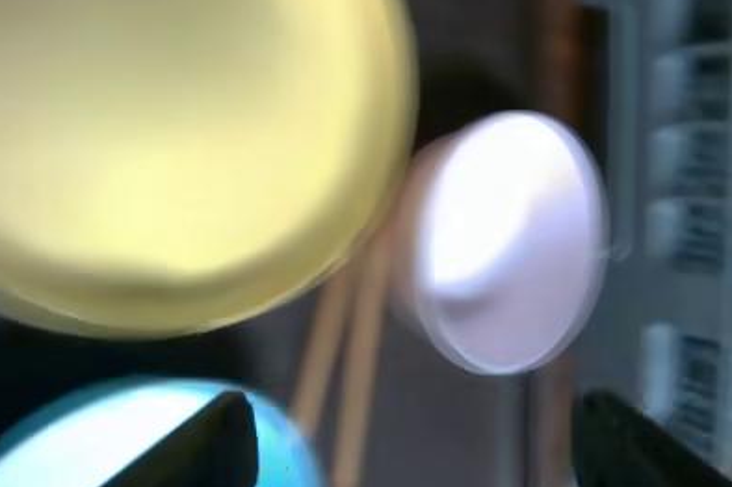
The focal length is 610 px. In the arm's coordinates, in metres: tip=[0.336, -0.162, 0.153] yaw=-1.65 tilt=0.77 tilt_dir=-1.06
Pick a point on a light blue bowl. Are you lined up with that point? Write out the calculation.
Light blue bowl: pixel (73, 445)
Where the gripper would land if lowered straight down: (131, 278)
Gap right in the picture ≈ -0.021 m
Gap up in the picture ≈ -0.056 m
Picture right, in the arm's axes = (cos(yaw), sin(yaw)) = (cos(-1.65), sin(-1.65)) = (-0.079, -0.997)
Picture up, in the arm's axes = (-sin(yaw), cos(yaw)) = (0.997, -0.079)
Move = gap right × picture right + gap up × picture up = -0.021 × (-0.079, -0.997) + (-0.056) × (0.997, -0.079) = (-0.054, 0.025) m
Target = tip + move = (0.336, -0.162) + (-0.054, 0.025) = (0.282, -0.137) m
Distance to move = √((-0.054)² + 0.025²) = 0.060 m
Lined up (within 0.02 m)? 0.060 ≥ 0.02, so no
